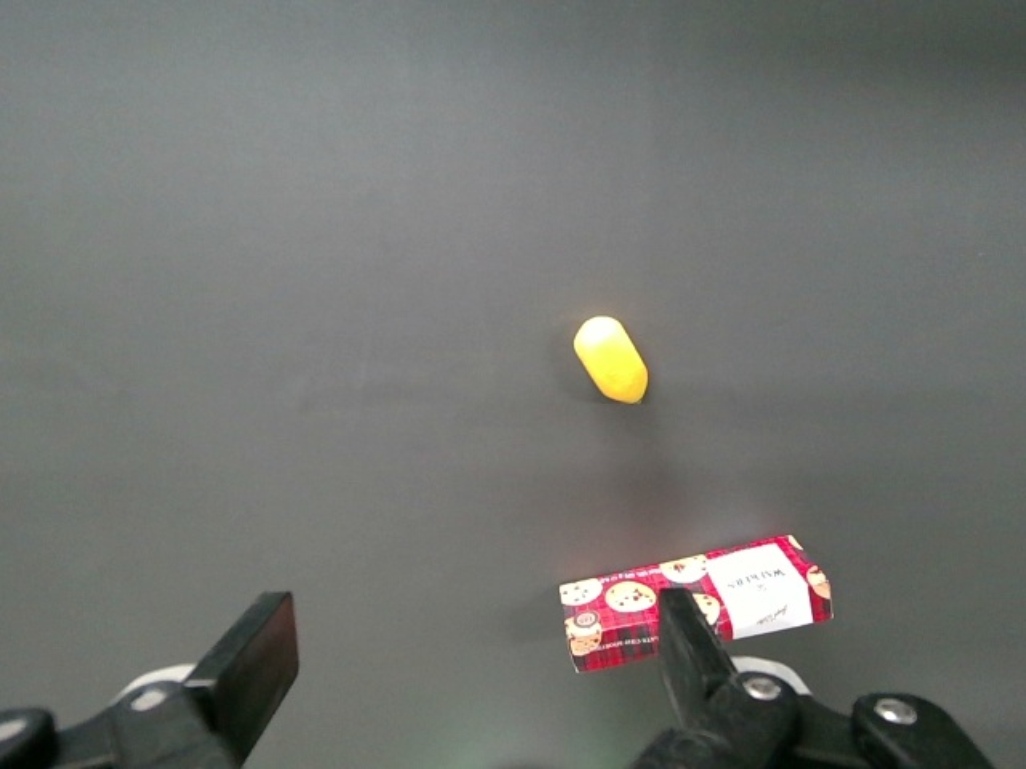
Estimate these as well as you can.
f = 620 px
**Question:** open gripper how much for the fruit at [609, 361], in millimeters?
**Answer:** 49 mm

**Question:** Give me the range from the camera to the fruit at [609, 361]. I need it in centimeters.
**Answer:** 56.1 cm

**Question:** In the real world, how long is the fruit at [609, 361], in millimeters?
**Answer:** 93 mm

